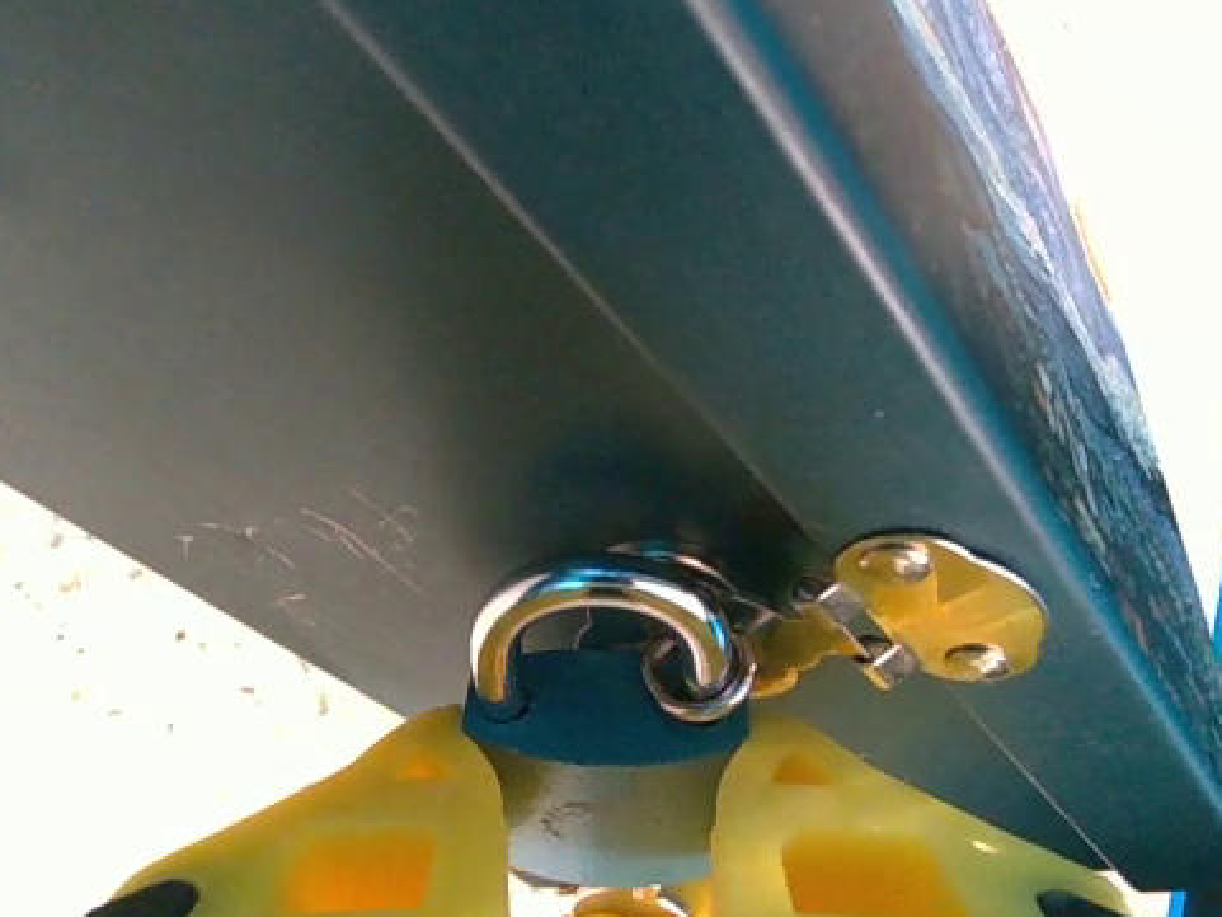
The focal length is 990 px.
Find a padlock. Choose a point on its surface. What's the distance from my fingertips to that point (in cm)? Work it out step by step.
Where the fingertips would meet: pixel (612, 781), depth ≈ 9.3 cm
Padlock: pixel (608, 748), depth ≈ 8.2 cm
Ahead = object depth - fingertip depth = 8.2 - 9.3 = -1.1 cm
Right of the fingertips ≈ -0.1 cm
Down from the fingertips ≈ -0.7 cm
Straight-line distance = √(ahead² + right² + down²) = √((-1.1)² + (-0.1)² + (-0.7)²) = 1.3 cm
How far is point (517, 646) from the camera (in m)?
0.083
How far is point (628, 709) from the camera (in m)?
0.085
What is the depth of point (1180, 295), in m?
0.451
